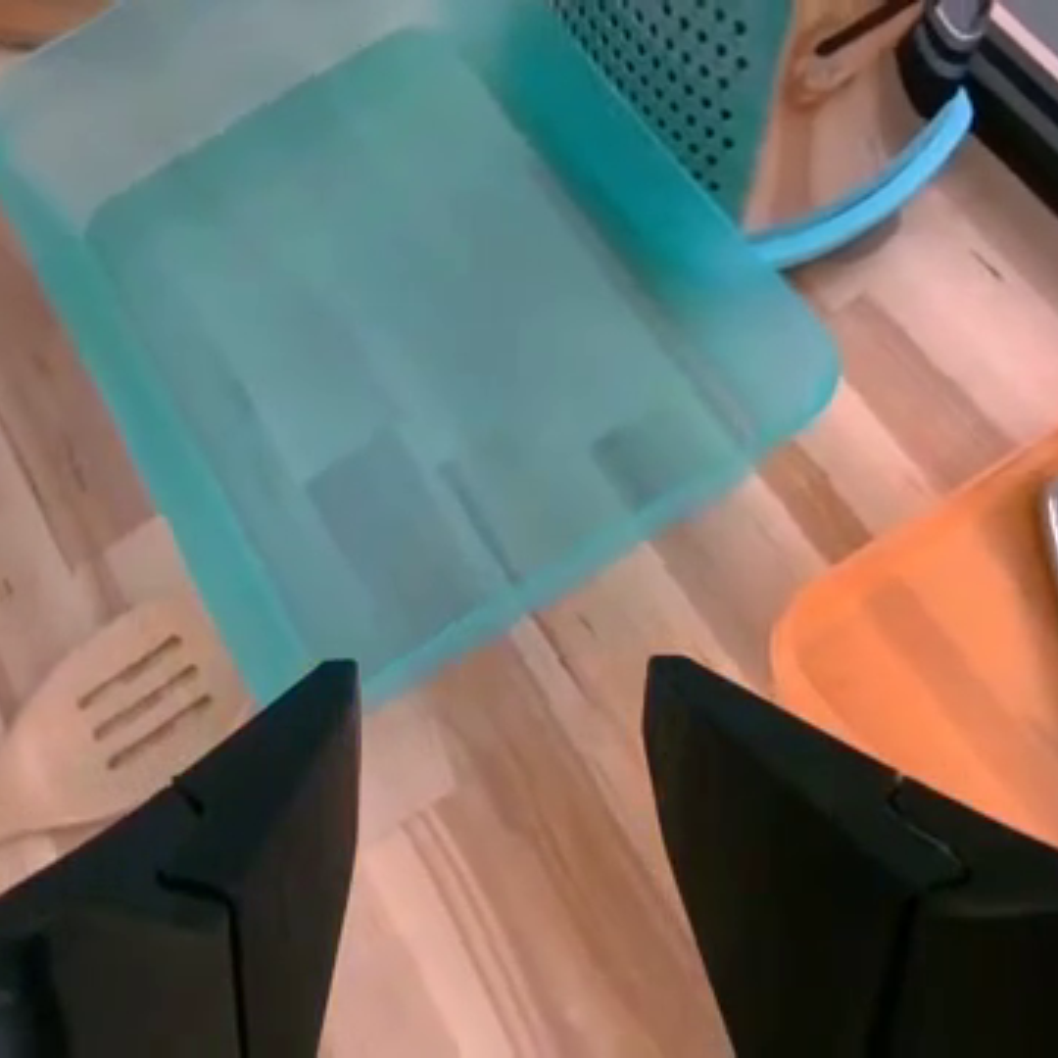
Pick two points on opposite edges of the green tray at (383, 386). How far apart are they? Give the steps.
Real span ≈ 21.2 cm
Edge pixels: (124, 429), (640, 124)
Span in pixels = √((640 - 124)² + (429 - 124)²) = 599 px
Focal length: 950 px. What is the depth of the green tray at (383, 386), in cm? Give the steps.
Distance = focal length · real span / span in pixels = 950 · 21.2 / 599 = 33.6 cm
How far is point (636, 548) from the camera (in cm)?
32.0
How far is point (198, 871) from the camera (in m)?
0.060
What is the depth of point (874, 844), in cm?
6.4
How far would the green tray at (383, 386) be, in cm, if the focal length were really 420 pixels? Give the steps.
Distance = focal length · real span / span in pixels = 420 · 21.2 / 599 = 14.9 cm
